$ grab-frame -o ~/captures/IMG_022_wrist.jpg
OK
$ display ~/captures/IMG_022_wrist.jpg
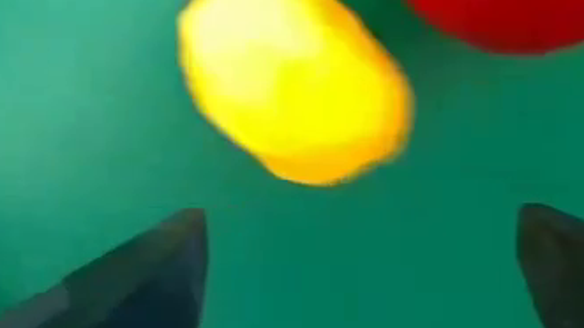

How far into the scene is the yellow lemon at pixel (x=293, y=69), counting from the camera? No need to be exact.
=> It's about 6 in away.
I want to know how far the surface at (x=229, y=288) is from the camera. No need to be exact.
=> 9 in or so.
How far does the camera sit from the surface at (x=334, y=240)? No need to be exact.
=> I'd estimate 9 in.
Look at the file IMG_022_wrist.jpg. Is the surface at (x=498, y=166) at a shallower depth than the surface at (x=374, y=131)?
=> no
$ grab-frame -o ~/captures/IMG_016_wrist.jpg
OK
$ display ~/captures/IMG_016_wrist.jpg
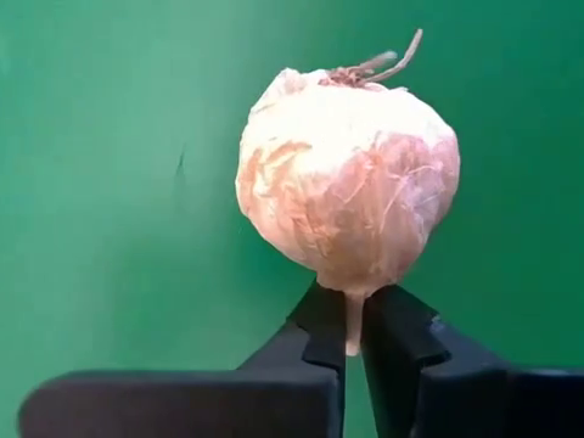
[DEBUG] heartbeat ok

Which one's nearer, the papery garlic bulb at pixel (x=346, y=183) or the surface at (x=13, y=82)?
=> The papery garlic bulb at pixel (x=346, y=183) is closer to the camera.
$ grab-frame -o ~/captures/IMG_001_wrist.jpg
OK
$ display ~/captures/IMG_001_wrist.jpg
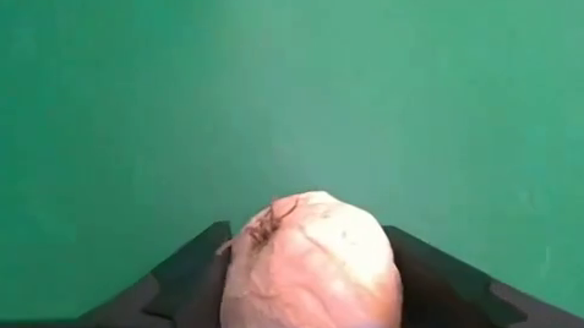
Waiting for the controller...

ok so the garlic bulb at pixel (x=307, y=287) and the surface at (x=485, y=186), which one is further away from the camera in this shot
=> The surface at (x=485, y=186) is the farther one.
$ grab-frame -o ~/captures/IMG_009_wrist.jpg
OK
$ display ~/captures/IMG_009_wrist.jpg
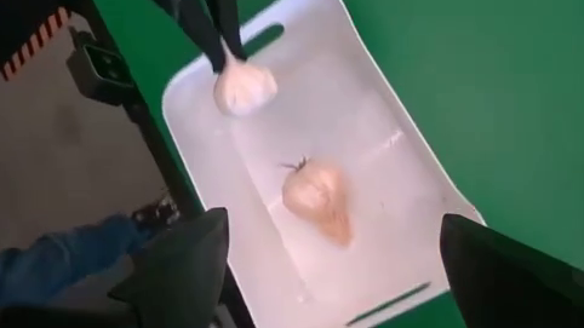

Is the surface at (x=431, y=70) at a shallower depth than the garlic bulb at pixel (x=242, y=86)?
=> no
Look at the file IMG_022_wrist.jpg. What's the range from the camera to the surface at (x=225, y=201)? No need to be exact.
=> 8 in.
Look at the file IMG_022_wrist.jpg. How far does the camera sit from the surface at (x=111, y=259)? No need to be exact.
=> I'd say 3 in.
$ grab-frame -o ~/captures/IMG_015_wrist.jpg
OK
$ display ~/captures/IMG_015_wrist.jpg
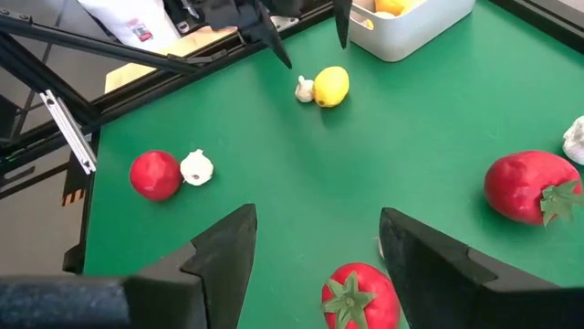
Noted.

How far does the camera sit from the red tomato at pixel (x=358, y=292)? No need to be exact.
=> Roughly 9 in.
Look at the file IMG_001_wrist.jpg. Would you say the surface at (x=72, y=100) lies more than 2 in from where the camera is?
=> yes
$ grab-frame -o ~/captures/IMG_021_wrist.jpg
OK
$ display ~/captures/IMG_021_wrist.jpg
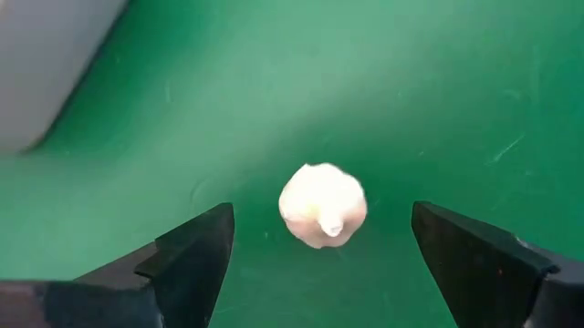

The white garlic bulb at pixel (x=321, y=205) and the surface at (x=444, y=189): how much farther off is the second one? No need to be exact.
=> by 1 in
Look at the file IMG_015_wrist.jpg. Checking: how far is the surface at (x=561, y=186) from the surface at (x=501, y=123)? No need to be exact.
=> ~5 in
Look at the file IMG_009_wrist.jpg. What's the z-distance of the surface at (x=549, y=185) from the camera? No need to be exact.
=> It's 10 in away.
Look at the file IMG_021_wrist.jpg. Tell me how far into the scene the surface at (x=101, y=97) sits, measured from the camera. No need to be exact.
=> About 6 in.
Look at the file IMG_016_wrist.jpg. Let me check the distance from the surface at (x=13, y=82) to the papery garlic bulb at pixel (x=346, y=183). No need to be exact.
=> ~4 in
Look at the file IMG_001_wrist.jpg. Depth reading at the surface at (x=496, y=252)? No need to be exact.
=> About 5 in from the camera.
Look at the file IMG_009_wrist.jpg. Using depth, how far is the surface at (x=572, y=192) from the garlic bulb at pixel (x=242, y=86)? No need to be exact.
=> My estimate is 9 in.
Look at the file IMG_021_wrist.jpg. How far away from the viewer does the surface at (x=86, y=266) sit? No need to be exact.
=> Maybe 6 in.
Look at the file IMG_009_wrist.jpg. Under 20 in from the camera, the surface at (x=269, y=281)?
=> yes
